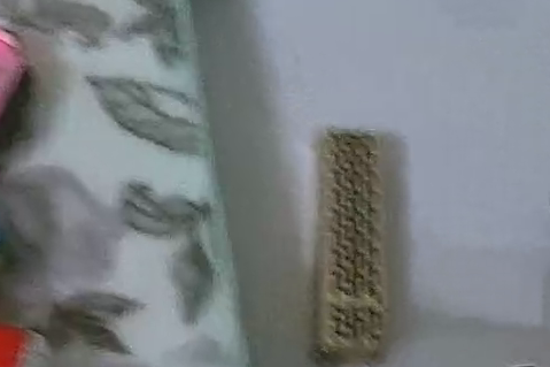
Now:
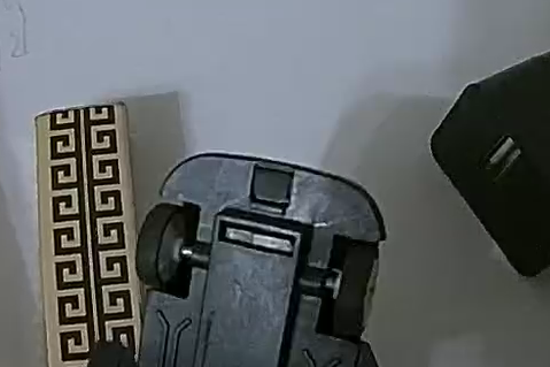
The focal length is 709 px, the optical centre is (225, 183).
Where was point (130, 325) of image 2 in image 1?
[377, 265]
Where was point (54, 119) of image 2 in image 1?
[336, 139]
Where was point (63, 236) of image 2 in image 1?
[339, 206]
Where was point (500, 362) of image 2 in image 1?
out of view
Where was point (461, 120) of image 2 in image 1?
out of view
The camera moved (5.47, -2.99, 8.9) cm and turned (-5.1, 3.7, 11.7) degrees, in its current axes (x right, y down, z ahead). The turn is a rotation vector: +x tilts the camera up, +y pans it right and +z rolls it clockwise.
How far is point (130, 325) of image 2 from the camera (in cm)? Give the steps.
Match in image 1: (377, 265)
Lens distortion: small
With the camera's turn undone = (377, 265) rotated by (5.1, -3.7, -11.7) degrees = (336, 174)
Shift in x = 336 - 130 = 206 px
Pixels from centre = 336 - 225 = 111 px
Depth = (focal length × move right - pixels from centre × move ahead) / shift = (709 × 5.47 - 111 × 8.9) / 206 = (3878.23 - 987.9) / 206 = 2890.33 / 206 = 14.0 cm
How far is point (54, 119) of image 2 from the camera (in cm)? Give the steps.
Match in image 1: (336, 139)
Lens distortion: small
With the camera's turn undone = (336, 139) rotated by (5.1, -3.7, -11.7) degrees = (273, 59)
Shift in x = 273 - 54 = 219 px
Pixels from centre = 273 - 225 = 48 px
Depth = (focal length × move right - pixels from centre × move ahead) / shift = (709 × 5.47 - 48 × 8.9) / 219 = (3878.23 - 427.2) / 219 = 3451.03 / 219 = 15.8 cm
